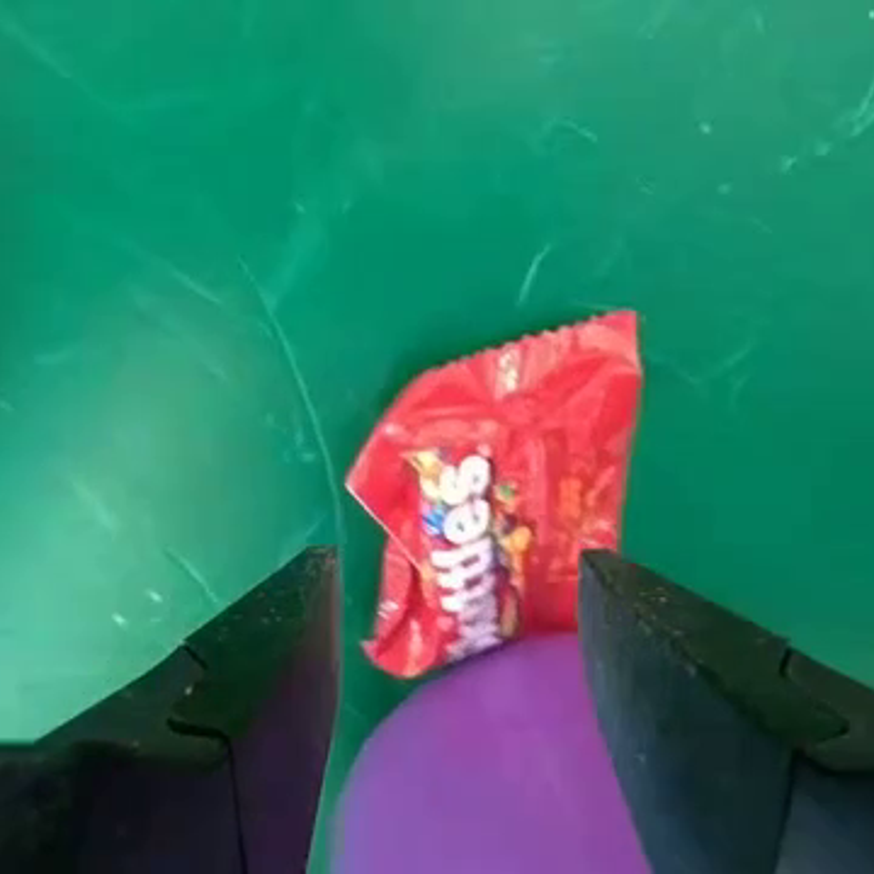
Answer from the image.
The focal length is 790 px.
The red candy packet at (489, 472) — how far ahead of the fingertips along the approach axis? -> 2.1 inches
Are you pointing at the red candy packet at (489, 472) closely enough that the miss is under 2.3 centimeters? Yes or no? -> Yes
